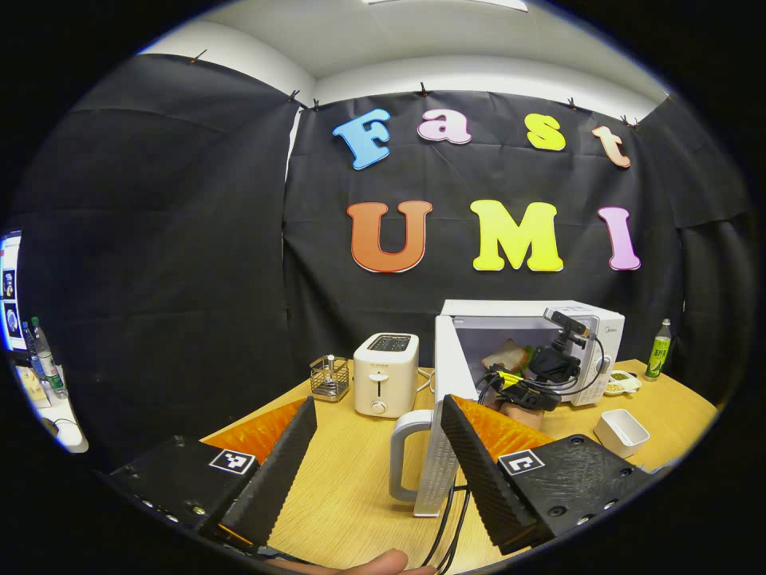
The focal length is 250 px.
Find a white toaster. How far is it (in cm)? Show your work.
Position in the image: (387, 352)
Endpoints: (354, 374), (417, 376)
Size in the image = sqrt((417 - 354)^2 + (376 - 374)^2) = 63 px
Physical size: about 12.3 cm
Depth = focal length * physical size / size in the image = 250 * 12.3 / 63 = 48.8 cm
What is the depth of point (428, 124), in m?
0.83
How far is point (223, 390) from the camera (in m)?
0.66
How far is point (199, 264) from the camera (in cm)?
61.4
